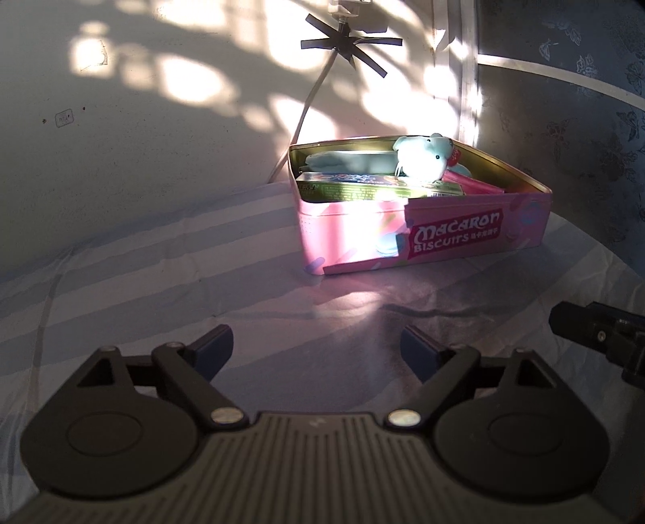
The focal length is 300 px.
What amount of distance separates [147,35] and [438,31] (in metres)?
0.592

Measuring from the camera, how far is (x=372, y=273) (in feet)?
0.916

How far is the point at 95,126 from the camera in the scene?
1.128 feet

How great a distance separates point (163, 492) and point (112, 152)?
502 millimetres

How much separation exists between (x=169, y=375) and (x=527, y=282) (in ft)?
1.025

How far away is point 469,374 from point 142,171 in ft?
1.671

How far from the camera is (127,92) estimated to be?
346 mm

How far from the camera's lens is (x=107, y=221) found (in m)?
0.427

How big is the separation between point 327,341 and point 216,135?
39.5 cm

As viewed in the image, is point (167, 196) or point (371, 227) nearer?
point (371, 227)

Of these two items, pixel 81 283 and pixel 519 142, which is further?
pixel 519 142

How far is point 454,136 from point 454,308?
1.857ft

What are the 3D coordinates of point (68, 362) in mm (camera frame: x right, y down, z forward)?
(-225, 94, 194)

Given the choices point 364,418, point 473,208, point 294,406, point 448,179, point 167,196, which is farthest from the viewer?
point 167,196

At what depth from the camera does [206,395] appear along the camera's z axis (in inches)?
2.65

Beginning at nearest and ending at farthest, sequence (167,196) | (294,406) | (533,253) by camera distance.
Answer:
(294,406), (533,253), (167,196)

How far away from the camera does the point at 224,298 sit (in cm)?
26.4

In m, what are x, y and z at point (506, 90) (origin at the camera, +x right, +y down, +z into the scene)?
(0.405, -0.359, 0.466)

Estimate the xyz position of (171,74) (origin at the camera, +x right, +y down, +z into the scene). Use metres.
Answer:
(-0.223, -0.288, 0.365)

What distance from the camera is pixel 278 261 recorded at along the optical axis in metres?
0.308

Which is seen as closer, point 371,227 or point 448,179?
point 371,227

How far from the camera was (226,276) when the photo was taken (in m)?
0.293

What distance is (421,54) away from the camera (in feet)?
1.727
